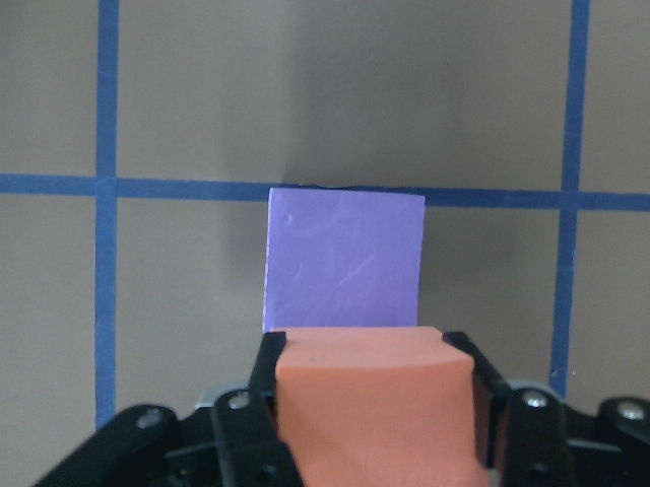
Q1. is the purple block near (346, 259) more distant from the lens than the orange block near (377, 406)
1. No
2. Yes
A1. 2. Yes

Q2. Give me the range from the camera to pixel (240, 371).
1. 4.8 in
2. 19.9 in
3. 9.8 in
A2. 3. 9.8 in

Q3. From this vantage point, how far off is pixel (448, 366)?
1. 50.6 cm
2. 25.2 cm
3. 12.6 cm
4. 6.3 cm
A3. 3. 12.6 cm

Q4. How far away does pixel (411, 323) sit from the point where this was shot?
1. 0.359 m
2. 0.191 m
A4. 2. 0.191 m

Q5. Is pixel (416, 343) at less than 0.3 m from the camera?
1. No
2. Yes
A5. 2. Yes

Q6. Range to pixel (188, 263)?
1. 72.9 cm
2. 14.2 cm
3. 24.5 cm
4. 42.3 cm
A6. 3. 24.5 cm

